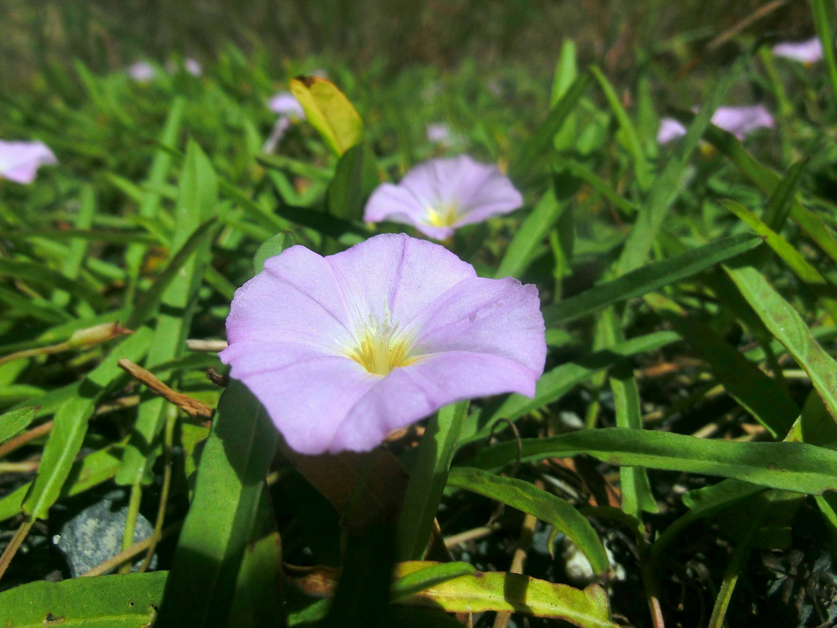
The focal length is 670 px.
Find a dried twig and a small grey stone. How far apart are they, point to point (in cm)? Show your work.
Dried twig: pixel (167, 391), depth ≈ 6.3 cm
Small grey stone: pixel (99, 537), depth ≈ 6.4 cm
Difference across the image ≈ 1.6 cm
Depth difference = 6.4 − 6.3 = 0.1 cm
Total distance = √(difference across the image² + depth difference²) = √(1.6² + 0.1²) = 1.6 cm
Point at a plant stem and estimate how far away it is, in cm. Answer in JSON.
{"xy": [165, 486], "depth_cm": 6.4}
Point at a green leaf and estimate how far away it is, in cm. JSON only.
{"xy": [174, 304], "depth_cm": 8.1}
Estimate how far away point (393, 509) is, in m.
0.060
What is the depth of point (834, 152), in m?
0.106
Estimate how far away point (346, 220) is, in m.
0.088
